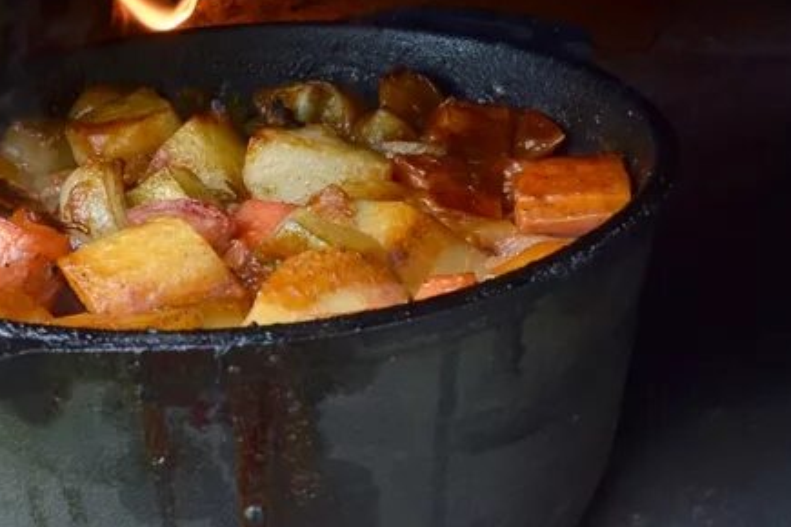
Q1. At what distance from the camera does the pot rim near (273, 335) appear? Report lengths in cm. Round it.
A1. The pot rim near (273, 335) sits about 56 cm away.

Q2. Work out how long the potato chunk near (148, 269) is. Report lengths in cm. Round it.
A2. Approximately 5 cm.

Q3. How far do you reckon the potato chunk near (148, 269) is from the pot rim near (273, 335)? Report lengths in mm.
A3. About 80 mm, straight-line.

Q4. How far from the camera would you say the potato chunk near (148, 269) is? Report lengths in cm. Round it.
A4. Its depth is about 63 cm.

